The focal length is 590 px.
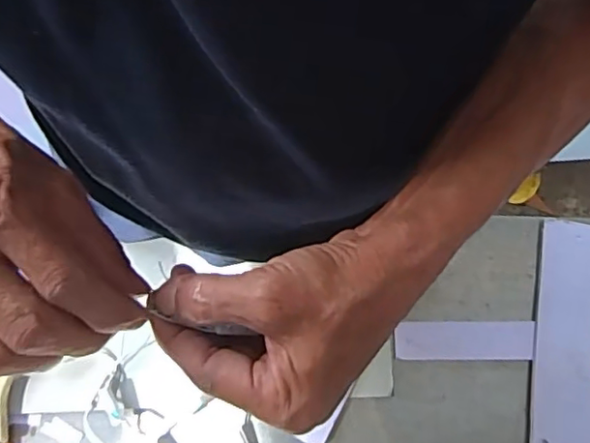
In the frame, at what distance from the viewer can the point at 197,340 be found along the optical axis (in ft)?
0.93

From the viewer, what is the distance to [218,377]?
0.27 meters

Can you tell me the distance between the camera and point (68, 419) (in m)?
0.46

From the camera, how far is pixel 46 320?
9.78 inches

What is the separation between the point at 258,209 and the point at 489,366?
0.810 feet

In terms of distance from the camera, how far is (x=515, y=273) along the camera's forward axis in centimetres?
47.6

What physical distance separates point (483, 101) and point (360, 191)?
0.08m

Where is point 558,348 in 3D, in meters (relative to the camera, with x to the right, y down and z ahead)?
(0.205, 0.096, 0.458)

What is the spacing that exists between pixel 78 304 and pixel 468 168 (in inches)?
7.37

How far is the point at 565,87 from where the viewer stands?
0.28 metres

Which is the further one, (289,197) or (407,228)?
(289,197)

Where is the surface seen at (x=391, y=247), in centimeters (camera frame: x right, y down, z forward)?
(4.5, 1.0, 26.8)

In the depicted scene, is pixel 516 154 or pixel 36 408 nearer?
pixel 516 154

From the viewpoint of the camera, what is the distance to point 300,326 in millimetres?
257

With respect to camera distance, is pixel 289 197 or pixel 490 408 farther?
pixel 490 408

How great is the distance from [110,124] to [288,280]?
0.387 feet

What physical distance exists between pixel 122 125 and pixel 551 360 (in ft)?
1.19

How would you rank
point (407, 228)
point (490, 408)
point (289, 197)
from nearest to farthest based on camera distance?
point (407, 228)
point (289, 197)
point (490, 408)

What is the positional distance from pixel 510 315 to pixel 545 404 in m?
0.07

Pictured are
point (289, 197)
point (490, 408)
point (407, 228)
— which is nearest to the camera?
point (407, 228)

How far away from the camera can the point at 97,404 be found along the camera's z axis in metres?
0.44

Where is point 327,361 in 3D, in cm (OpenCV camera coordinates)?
(1.5, 5.9, 26.0)

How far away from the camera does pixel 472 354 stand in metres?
0.46
